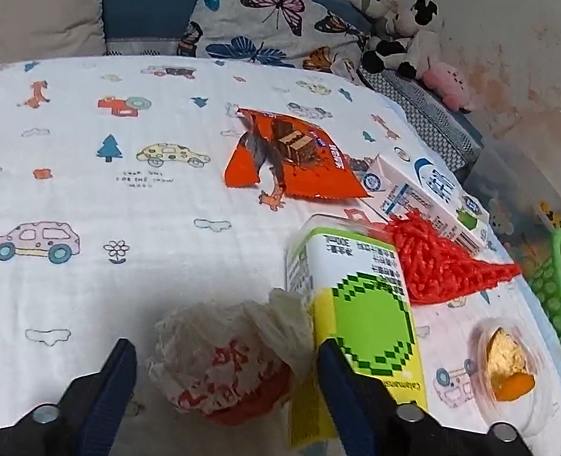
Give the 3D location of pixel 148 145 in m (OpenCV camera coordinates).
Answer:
(-0.093, -0.060, 0.236)

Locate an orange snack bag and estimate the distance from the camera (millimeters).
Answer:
(294, 158), 241 millimeters

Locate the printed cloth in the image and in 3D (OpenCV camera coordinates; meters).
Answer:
[25,296], at (-0.121, 0.031, 0.134)

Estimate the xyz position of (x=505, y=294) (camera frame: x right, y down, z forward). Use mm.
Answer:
(213, 56, 278)

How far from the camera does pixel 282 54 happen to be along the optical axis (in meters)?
0.973

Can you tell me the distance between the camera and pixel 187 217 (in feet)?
0.668

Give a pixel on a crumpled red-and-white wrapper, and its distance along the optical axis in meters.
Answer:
(226, 370), 0.104 meters

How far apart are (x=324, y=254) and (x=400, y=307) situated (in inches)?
1.72

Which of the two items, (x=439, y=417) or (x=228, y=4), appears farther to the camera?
(x=228, y=4)

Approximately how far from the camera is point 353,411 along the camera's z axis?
8.3 cm

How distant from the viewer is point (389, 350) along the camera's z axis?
13.6 cm

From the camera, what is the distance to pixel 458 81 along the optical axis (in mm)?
1034

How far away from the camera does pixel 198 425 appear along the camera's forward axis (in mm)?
129

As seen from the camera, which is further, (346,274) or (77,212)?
(77,212)

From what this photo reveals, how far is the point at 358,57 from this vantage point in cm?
113.4

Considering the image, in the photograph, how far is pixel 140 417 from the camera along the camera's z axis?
12.2 centimetres

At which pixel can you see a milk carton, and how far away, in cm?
[426, 193], 24.3 cm

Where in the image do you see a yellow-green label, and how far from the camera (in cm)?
[363,325], 13.9 cm

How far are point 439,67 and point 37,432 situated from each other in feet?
4.329

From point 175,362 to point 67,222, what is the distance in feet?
0.383

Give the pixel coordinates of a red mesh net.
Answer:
(443,262)

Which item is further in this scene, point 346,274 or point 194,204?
point 194,204

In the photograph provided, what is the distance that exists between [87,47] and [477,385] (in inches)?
39.45
